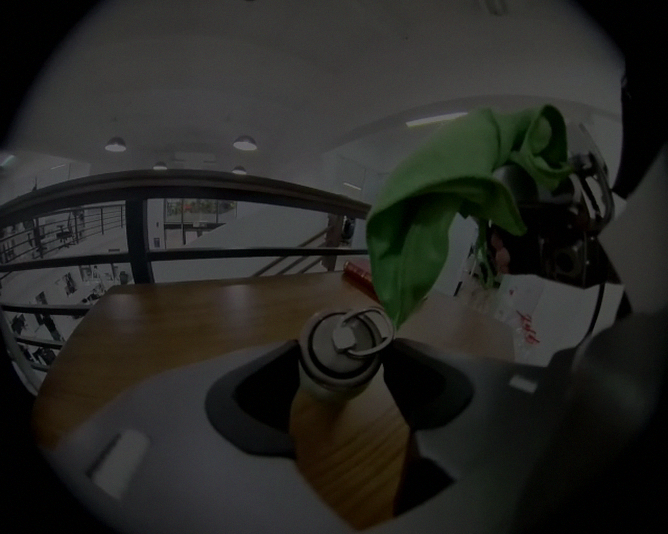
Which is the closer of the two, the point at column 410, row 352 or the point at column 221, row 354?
point at column 410, row 352
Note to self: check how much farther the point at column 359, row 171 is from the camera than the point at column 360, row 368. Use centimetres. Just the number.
343.0
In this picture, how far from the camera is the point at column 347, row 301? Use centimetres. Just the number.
38.2
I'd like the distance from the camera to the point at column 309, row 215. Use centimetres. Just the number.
221.9
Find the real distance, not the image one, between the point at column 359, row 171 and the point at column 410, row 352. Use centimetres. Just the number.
419.1
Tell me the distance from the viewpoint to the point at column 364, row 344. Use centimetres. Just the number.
8.2
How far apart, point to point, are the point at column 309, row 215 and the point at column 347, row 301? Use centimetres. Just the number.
205.6
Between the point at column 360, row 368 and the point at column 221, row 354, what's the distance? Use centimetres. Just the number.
20.7
